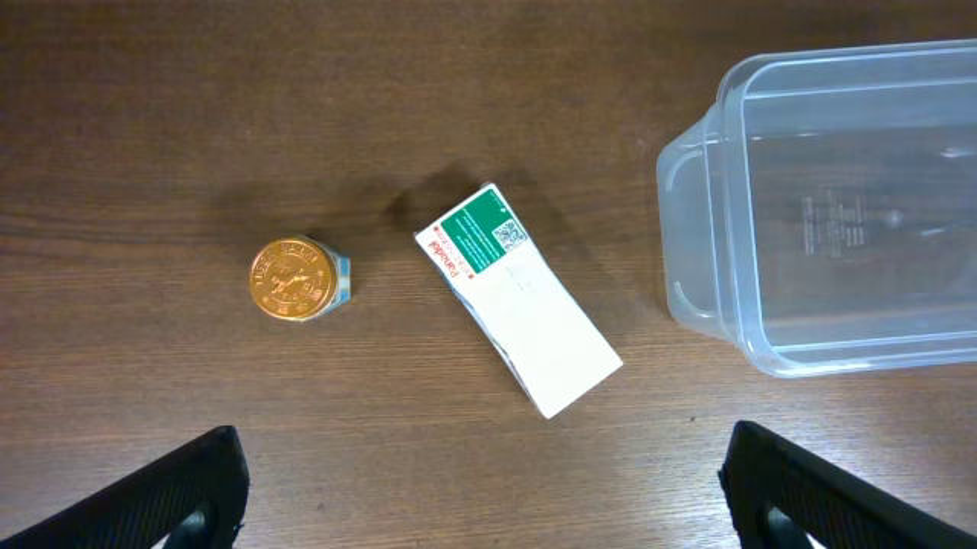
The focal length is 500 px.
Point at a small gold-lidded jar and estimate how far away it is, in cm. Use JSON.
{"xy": [299, 269], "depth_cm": 23.3}
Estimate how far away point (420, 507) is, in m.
0.29
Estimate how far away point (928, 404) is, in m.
0.31
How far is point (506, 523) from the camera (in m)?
0.29
